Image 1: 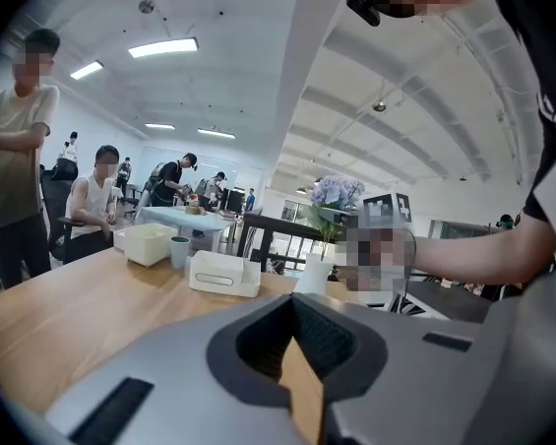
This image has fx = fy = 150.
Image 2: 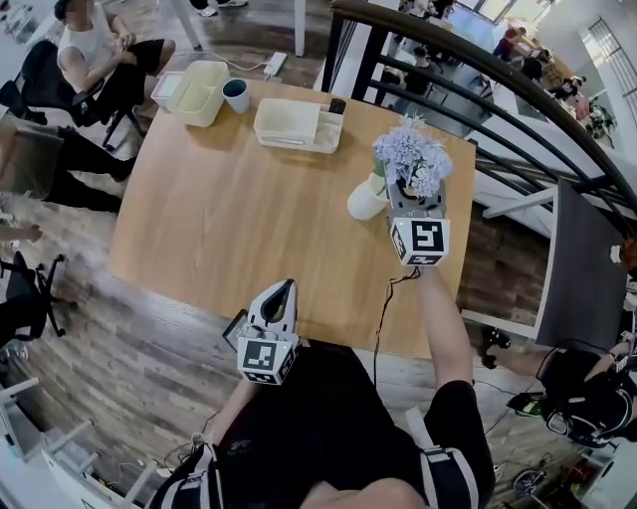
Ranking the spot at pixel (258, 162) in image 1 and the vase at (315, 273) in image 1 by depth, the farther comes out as the spot at pixel (258, 162) in image 1.
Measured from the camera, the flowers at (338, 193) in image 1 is 0.32 m away.
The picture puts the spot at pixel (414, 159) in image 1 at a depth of 3.44 m.
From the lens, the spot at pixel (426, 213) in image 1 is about 3.91 m away.
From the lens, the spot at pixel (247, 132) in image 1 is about 4.86 m away.
